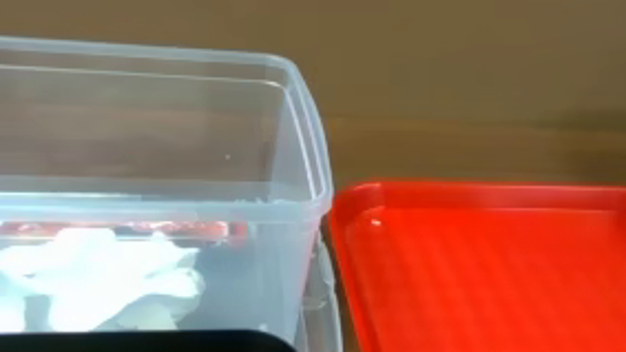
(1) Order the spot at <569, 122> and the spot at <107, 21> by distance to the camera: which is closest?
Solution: spot at <107, 21>
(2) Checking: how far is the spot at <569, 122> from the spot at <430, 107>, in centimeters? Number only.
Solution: 14.5
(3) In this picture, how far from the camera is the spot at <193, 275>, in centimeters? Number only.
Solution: 30.2
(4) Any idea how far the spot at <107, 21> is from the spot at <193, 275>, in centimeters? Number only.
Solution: 33.8
